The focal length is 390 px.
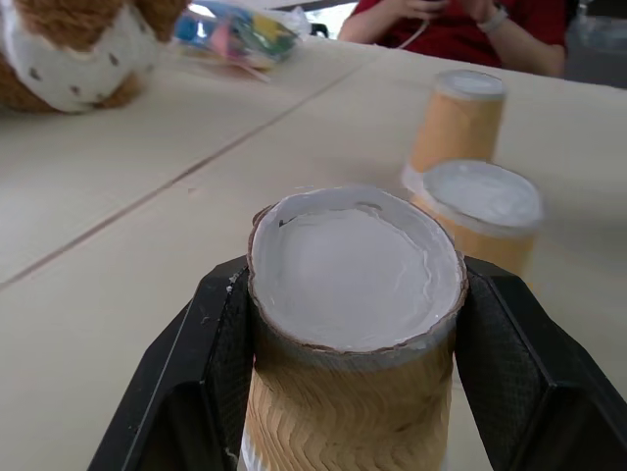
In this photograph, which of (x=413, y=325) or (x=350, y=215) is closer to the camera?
(x=413, y=325)

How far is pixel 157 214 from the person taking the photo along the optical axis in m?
0.27

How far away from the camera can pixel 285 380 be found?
7.8cm

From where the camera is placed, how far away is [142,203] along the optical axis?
27.5 cm

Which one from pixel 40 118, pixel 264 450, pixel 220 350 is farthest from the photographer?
pixel 40 118

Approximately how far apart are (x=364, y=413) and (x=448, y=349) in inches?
0.85

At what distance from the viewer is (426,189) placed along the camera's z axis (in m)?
0.16

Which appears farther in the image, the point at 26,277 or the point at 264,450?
the point at 26,277

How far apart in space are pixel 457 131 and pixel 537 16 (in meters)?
0.82

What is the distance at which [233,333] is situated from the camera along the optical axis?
0.07 metres

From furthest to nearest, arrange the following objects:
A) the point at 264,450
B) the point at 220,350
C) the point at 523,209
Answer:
the point at 523,209, the point at 264,450, the point at 220,350

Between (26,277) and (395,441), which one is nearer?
(395,441)

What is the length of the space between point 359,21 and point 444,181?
94.7 centimetres

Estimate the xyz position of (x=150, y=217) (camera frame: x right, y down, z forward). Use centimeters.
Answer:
(-11.2, -1.3, 26.4)

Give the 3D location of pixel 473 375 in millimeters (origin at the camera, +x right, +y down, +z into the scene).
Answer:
(33, 29, 80)

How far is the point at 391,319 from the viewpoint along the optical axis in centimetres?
7.7

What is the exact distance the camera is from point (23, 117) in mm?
368

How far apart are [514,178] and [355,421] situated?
5.49 inches

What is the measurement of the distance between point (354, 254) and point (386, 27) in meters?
0.98

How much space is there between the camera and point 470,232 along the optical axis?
148mm

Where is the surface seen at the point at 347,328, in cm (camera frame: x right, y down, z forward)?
(0.6, 1.8, 7.5)

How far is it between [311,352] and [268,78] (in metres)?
0.47

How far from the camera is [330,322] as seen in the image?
0.08 m
